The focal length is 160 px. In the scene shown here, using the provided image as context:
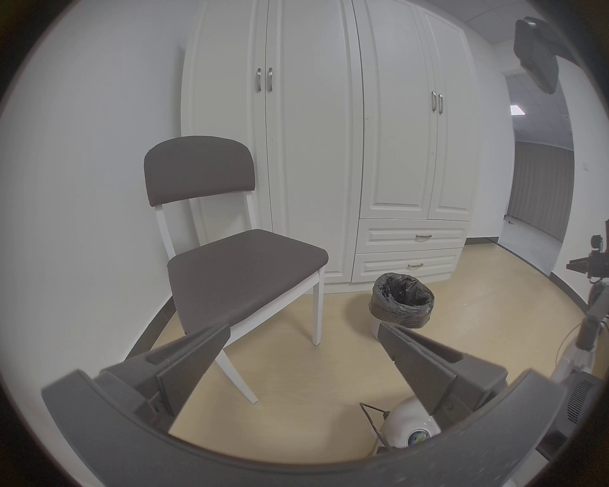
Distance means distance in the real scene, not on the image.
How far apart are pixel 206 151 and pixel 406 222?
2.990 ft

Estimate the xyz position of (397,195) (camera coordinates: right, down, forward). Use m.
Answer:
(0.435, -0.226, 0.691)

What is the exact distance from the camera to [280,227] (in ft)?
2.440

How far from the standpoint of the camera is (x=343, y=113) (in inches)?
21.45

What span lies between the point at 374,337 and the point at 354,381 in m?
0.232

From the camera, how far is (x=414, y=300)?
0.576 meters

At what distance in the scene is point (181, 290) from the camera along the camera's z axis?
0.299 metres

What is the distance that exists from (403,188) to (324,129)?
0.446m

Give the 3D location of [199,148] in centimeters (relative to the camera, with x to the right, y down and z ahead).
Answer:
(-34.2, -31.3, 43.3)

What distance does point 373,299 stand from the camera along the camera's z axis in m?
0.577

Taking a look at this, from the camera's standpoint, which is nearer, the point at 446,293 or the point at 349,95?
the point at 349,95

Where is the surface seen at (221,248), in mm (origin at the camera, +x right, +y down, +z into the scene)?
(-261, 15, 486)

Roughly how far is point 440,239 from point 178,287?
3.890 ft

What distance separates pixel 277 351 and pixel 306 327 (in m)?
0.174

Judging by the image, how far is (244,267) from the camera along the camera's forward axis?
385 millimetres

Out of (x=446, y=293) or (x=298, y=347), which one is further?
(x=446, y=293)

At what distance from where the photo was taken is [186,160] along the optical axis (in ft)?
1.345

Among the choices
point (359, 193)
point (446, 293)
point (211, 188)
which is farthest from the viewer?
point (446, 293)

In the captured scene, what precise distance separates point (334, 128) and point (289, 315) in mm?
871

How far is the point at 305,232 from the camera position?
0.756 metres

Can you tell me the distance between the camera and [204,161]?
453 millimetres

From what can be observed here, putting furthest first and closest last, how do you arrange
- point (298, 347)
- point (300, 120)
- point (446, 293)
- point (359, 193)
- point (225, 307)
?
point (446, 293) → point (359, 193) → point (298, 347) → point (300, 120) → point (225, 307)
